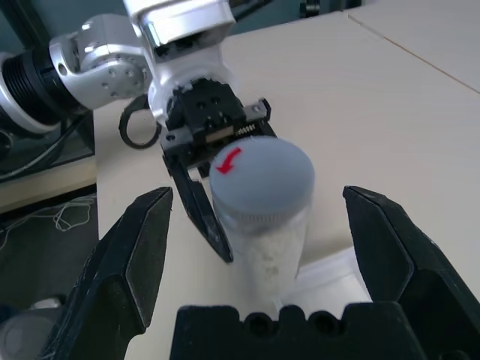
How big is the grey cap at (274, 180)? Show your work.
Actual span ≈ 5.2 cm
Edge pixels: (210, 180), (313, 180)
Apparent span = 313 - 210 = 103 px
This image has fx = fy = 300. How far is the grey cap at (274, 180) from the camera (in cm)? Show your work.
Distance = focal length × actual span / apparent span = 300 × 5.2 / 103 = 15.1 cm
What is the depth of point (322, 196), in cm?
35.4
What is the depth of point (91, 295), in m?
0.070
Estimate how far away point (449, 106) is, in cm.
44.4
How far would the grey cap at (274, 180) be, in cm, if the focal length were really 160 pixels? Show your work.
Distance = focal length × actual span / apparent span = 160 × 5.2 / 103 = 8.1 cm
